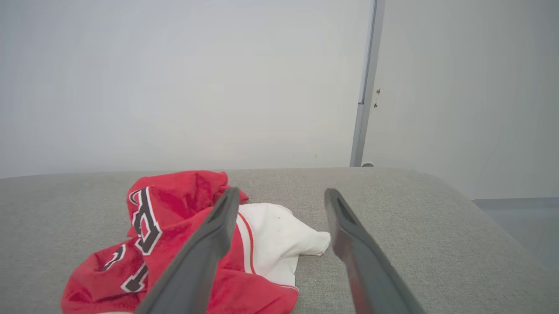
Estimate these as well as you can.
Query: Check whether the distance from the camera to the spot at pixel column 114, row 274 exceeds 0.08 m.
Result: Yes
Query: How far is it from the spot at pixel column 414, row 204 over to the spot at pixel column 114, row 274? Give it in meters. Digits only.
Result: 0.375
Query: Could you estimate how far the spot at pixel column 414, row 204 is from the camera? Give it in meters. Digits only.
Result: 0.324
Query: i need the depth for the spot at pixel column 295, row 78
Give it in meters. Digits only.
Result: 0.520
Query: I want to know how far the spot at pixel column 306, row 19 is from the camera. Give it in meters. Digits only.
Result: 0.464
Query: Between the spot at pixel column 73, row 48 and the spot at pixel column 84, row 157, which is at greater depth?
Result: spot at pixel column 84, row 157
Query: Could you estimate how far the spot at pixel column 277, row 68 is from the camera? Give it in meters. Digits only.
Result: 0.508
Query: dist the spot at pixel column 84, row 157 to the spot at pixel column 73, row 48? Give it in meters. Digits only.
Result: 0.284
